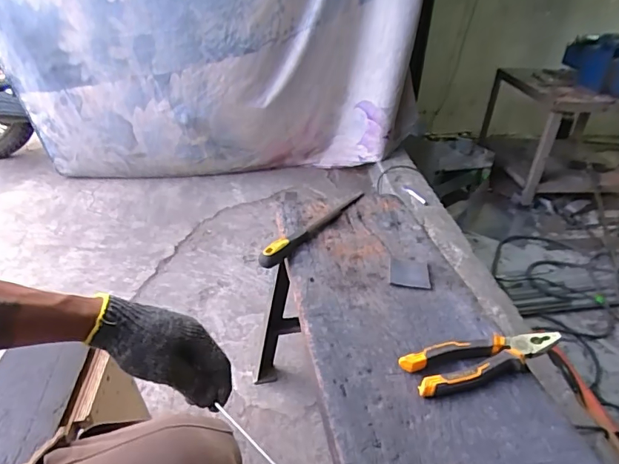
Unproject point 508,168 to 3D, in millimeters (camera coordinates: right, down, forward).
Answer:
(1037, -331, 2356)

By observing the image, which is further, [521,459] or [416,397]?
[416,397]

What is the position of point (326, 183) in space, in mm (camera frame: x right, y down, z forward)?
(70, -200, 1855)

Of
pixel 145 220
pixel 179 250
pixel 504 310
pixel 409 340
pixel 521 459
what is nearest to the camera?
pixel 521 459

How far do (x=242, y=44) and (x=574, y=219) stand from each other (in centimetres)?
171.0

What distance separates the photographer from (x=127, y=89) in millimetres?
1461

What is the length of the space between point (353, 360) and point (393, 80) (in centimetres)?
136.3

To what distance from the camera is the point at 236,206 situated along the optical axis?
164.9cm

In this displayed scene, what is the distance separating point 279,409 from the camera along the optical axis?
0.94 metres

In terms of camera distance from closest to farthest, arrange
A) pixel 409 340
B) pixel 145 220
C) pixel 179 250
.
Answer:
1. pixel 409 340
2. pixel 179 250
3. pixel 145 220

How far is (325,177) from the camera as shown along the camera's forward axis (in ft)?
6.21

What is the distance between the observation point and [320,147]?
1.89 m

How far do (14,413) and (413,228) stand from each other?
643mm

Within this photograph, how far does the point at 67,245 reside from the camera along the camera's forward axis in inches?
57.26

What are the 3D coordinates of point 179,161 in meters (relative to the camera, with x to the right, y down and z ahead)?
(-0.512, -0.276, 1.775)

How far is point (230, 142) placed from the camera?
68.32 inches

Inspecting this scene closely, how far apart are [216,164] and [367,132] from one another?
0.60 m

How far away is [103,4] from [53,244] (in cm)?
75.2

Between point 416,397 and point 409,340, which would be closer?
point 416,397

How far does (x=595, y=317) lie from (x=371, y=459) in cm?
148.1

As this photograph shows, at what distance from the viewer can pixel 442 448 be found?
44.2 cm

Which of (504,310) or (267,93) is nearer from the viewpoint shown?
(504,310)

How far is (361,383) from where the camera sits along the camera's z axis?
0.50m
